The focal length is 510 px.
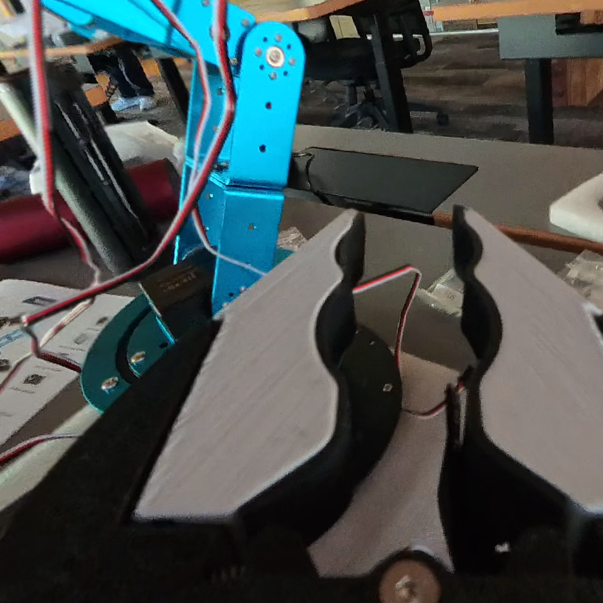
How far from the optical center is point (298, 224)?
1.642 ft

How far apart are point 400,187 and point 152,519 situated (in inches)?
18.44

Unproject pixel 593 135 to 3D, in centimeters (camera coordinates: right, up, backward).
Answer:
(125.0, 72.7, -193.0)

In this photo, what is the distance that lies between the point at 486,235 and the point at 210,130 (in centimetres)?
15.6

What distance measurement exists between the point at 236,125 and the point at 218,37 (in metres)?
0.037

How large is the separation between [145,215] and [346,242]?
1.327 ft

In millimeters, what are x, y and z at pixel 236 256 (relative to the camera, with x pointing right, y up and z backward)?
(-25, 21, -227)

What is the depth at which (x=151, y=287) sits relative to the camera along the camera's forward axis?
9.92 inches

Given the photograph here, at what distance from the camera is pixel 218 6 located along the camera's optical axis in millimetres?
166

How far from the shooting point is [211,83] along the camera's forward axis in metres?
0.223

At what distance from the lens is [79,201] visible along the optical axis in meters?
0.460

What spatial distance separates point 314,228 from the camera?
48.5cm

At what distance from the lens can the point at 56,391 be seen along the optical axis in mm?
406

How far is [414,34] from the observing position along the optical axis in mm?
2152

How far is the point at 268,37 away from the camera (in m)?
0.195

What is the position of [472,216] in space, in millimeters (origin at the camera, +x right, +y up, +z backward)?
(42, 22, -118)
